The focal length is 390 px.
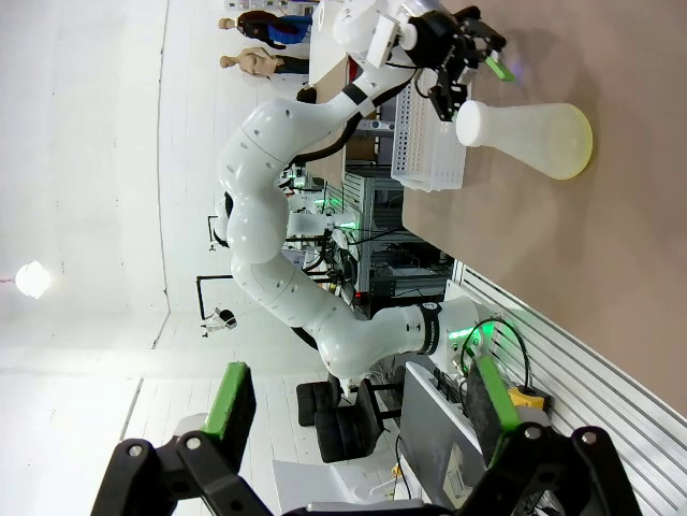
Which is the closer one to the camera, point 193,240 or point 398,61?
point 398,61

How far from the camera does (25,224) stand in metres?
3.889

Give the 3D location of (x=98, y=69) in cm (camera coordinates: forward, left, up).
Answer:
(362.8, 299.8, 236.0)

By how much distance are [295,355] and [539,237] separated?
395.2cm

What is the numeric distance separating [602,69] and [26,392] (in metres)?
4.643

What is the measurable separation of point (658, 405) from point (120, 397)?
3975mm

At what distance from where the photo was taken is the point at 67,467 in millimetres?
2215

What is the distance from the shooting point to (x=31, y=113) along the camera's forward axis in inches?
137.47

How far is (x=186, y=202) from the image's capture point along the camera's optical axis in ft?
14.825

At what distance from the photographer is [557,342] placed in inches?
25.56

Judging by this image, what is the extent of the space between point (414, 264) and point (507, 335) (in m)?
1.641

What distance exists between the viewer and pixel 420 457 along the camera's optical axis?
3.621 feet

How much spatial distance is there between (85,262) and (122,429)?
2.580 m

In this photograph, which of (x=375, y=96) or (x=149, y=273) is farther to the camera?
(x=149, y=273)

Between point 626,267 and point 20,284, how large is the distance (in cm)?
592.9

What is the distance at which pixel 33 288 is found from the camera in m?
4.076

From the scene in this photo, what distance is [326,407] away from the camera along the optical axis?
9.476 feet

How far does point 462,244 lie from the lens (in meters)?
0.742

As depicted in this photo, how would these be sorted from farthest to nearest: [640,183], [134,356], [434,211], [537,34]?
[134,356] > [434,211] > [537,34] > [640,183]

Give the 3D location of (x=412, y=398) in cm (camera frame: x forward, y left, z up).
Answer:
(115.0, -20.9, -41.5)

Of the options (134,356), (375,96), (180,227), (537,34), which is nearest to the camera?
(537,34)

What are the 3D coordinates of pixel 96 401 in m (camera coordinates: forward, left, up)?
(3.047, 2.398, -1.318)
